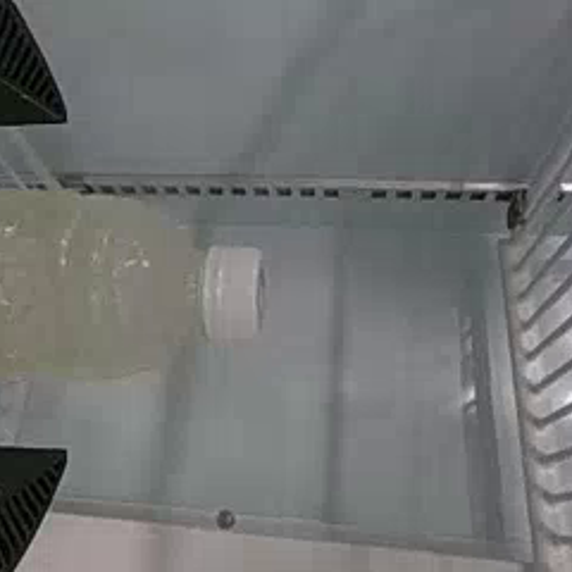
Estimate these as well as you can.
1. If the box drawn around the white cap @ (x=232, y=265) is expanded until it covers the bottle @ (x=13, y=284) too, which vertical edge of the box stays where it was, the right or left one? Format: JSON
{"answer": "right"}
2. A crop window is centered on the bottle @ (x=13, y=284). To re-center it on the white cap @ (x=232, y=265), which way should it slide, left or right? Format: JSON
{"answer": "right"}
